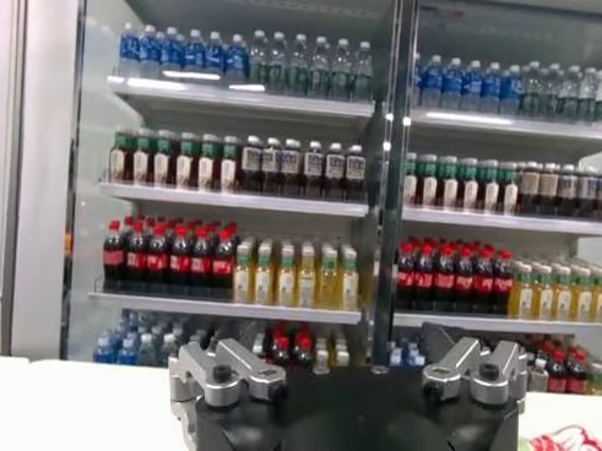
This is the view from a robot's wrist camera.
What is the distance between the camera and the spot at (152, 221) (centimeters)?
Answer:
Roughly 150 cm from the viewpoint.
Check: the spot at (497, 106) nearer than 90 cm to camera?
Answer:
No.
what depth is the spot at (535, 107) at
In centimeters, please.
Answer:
The camera is 144 cm from the spot at (535, 107).
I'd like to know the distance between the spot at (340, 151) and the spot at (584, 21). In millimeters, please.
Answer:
Best guess: 930 mm.
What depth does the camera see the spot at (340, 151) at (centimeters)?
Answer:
Roughly 141 cm from the viewpoint.
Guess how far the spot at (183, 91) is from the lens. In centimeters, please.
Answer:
Approximately 139 cm.
